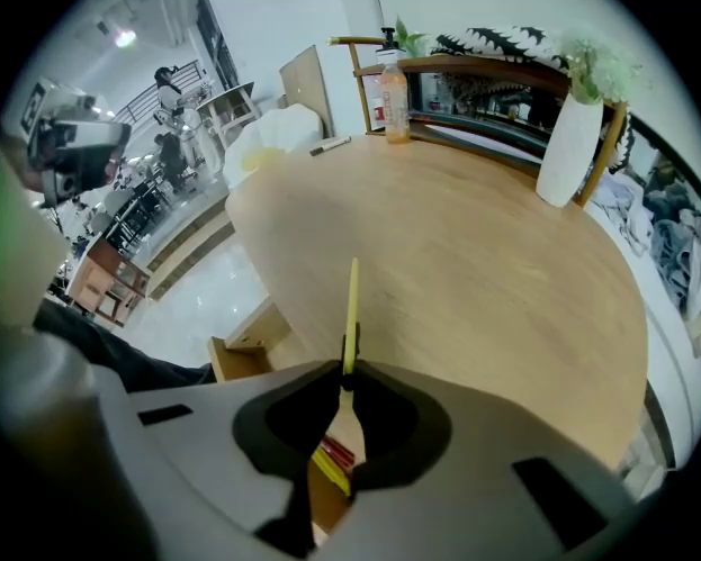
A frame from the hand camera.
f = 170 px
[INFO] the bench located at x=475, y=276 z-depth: 14 cm
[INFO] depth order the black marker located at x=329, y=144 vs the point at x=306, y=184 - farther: the black marker located at x=329, y=144
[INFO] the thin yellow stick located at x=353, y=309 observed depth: 13 cm
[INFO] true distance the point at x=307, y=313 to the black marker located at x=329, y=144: 52 cm
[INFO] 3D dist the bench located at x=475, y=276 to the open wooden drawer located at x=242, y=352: 33 cm
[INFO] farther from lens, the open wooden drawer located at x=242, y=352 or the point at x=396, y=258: the open wooden drawer located at x=242, y=352
